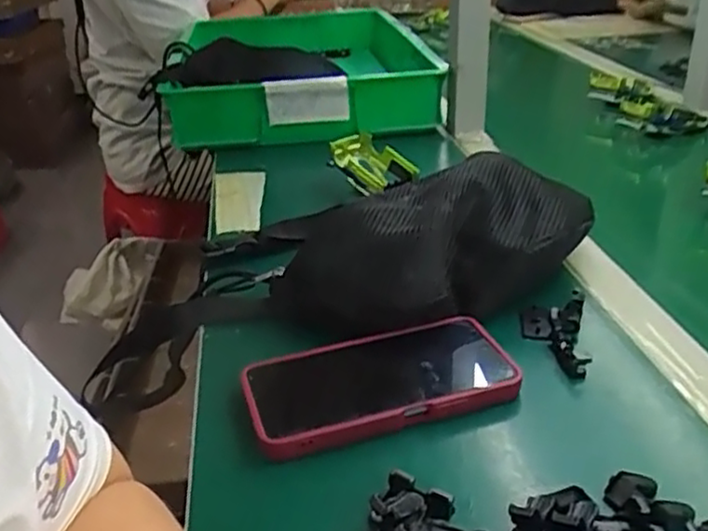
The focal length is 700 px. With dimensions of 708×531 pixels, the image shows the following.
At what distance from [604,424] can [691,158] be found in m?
0.550

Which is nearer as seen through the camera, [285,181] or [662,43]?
[285,181]

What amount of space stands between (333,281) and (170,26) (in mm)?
893

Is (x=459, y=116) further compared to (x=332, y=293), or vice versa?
(x=459, y=116)

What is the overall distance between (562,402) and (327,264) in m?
0.185

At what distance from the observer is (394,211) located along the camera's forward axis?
516 millimetres

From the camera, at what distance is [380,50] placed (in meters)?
1.135

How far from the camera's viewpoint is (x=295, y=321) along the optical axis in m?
0.489

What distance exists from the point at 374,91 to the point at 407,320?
20.08 inches

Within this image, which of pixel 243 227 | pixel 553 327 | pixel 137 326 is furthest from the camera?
pixel 137 326

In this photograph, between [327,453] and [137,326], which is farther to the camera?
[137,326]

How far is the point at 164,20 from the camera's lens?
119.6 cm

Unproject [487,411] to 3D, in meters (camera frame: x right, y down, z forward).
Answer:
(0.082, 0.089, 0.426)

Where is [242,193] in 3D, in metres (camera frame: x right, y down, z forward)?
(-0.117, -0.076, 0.731)

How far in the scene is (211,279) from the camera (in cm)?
57.6

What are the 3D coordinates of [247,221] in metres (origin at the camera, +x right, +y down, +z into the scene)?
(-0.103, -0.043, 0.671)

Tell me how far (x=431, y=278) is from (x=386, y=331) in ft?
0.155

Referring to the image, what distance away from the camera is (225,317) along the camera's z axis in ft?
1.746

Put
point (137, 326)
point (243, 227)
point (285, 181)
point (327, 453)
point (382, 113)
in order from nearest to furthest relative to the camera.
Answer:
1. point (327, 453)
2. point (243, 227)
3. point (285, 181)
4. point (382, 113)
5. point (137, 326)

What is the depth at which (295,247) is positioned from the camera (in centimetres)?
61.7

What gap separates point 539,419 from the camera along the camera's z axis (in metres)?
0.439

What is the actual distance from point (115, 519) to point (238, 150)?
576 millimetres

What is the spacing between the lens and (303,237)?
620 millimetres
